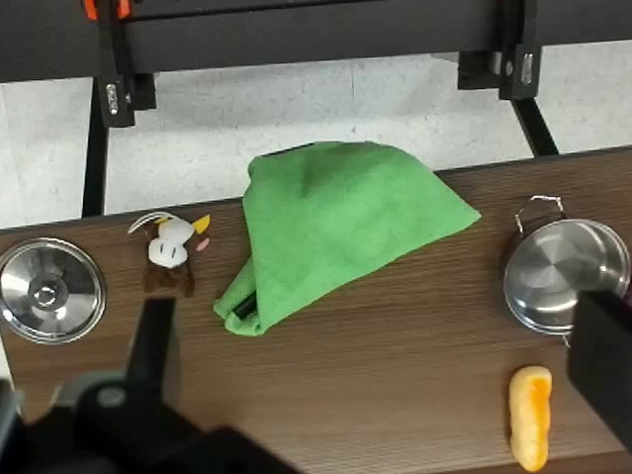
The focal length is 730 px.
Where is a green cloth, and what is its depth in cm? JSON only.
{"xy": [333, 216], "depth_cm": 56.8}
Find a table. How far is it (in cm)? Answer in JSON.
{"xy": [373, 399], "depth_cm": 65.0}
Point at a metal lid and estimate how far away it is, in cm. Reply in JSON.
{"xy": [47, 291], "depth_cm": 62.8}
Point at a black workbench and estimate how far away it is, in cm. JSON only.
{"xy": [315, 38], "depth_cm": 50.2}
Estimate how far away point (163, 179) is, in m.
1.395
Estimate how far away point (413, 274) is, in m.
0.604
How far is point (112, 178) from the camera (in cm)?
139.7
